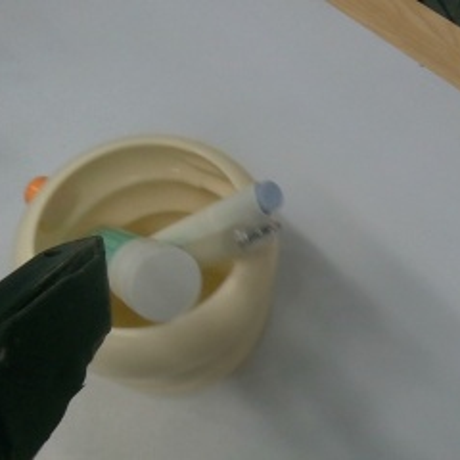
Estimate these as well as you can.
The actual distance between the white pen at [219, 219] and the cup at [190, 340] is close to 4 centimeters.
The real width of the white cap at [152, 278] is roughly 3 centimeters.
